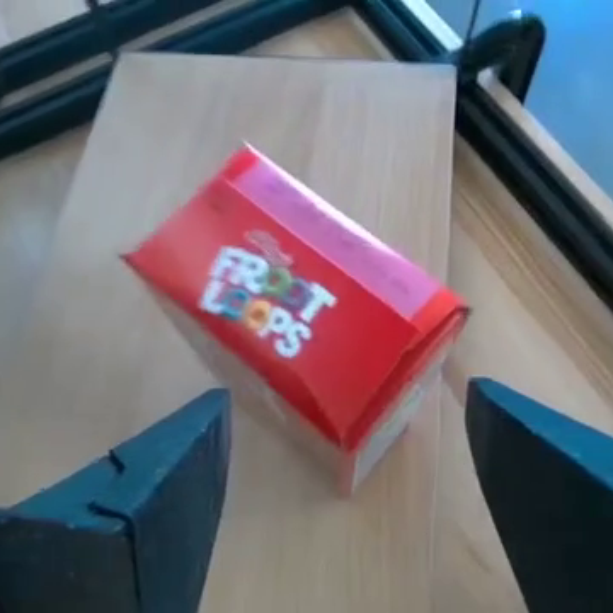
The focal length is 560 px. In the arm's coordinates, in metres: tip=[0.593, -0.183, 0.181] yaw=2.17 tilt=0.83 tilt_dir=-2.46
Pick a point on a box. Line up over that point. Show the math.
Box: at (320, 324)
Going straight down, the gripper lands at: (353, 410)
Gap right in the image ≈ -0.006 m
Gap up in the image ≈ 0.019 m
Image right, in the arm's axes = (cos(yaw), sin(yaw)) = (cos(2.17), sin(2.17)) = (-0.564, 0.826)
Image up, in the arm's axes = (-sin(yaw), cos(yaw)) = (-0.826, -0.564)
Move = gap right × image right + gap up × image up = -0.006 × (-0.564, 0.826) + 0.019 × (-0.826, -0.564) = (-0.012, -0.016) m
Goal = tip + move = (0.593, -0.183) + (-0.012, -0.016) = (0.581, -0.199) m
Length of the move = √((-0.012)² + (-0.016)²) = 0.02000 m
Lined up before moving (within 0.02 m)? 0.02000 ≥ 0.02, so no
